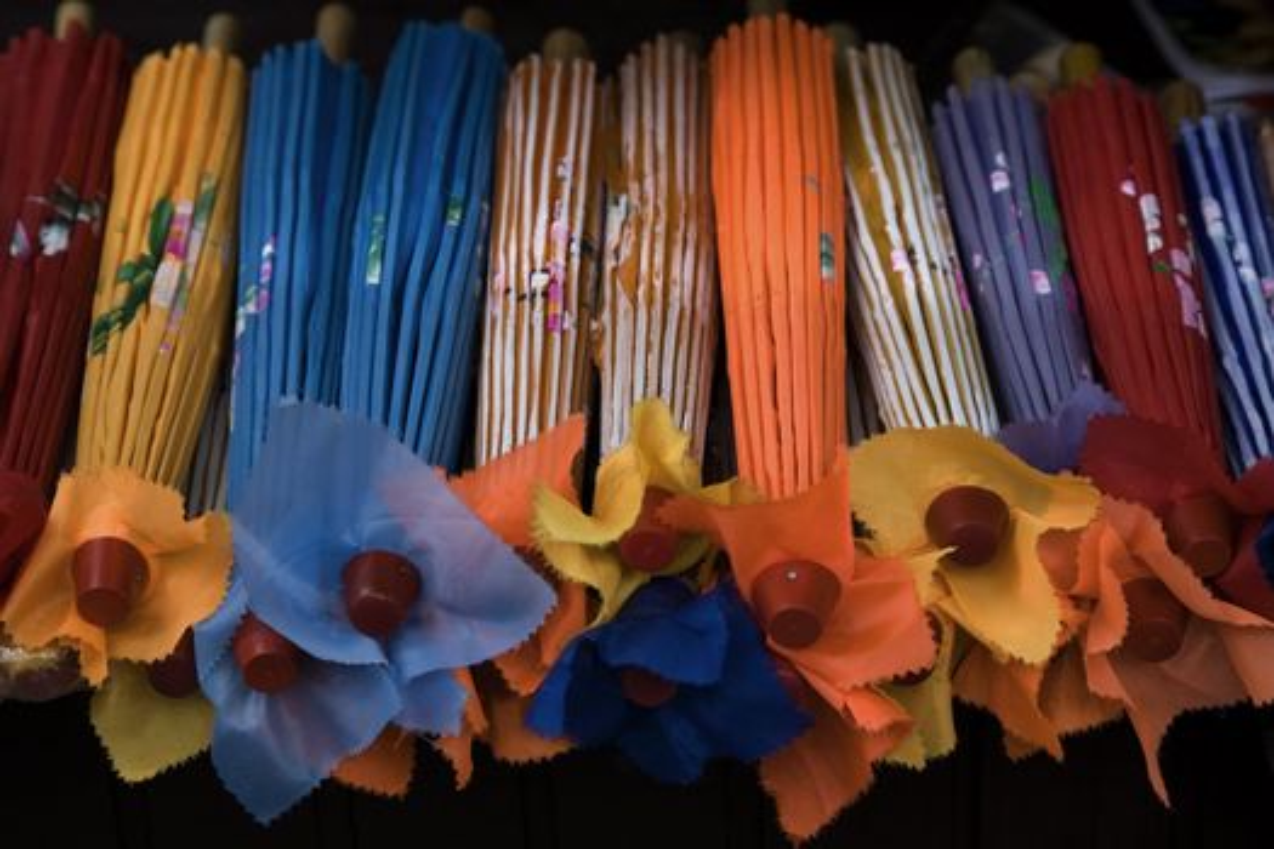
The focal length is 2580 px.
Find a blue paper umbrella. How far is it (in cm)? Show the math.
Location: (294, 236)
Edge pixels: (236, 498), (314, 42)
Span in pixels = √((314 - 236)² + (498 - 42)²) = 463 px
Actual span ≈ 28.8 cm
Distance = focal length × actual span / span in pixels = 2580 × 28.8 / 463 = 160.5 cm
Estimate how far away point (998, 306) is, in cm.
158.5
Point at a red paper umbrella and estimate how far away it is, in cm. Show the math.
Location: (1132, 246)
Edge pixels: (1078, 47), (1214, 449)
Span in pixels = √((1214 - 1078)² + (449 - 47)²) = 424 px
Actual span ≈ 26.5 cm
Distance = focal length × actual span / span in pixels = 2580 × 26.5 / 424 = 161.2 cm
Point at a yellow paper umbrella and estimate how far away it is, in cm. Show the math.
Location: (542, 248)
Edge pixels: (522, 442), (561, 30)
Span in pixels = √((561 - 522)² + (442 - 30)²) = 414 px
Actual span ≈ 25.6 cm
Distance = focal length × actual span / span in pixels = 2580 × 25.6 / 414 = 159.5 cm
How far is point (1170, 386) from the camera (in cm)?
153.8
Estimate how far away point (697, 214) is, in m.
1.624
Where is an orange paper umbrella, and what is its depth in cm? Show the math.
Location: (780, 248)
Edge pixels: (770, 20), (789, 491)
Span in pixels = √((789 - 770)² + (491 - 20)²) = 471 px
Actual span ≈ 28.6 cm
Distance = focal length × actual span / span in pixels = 2580 × 28.6 / 471 = 156.7 cm
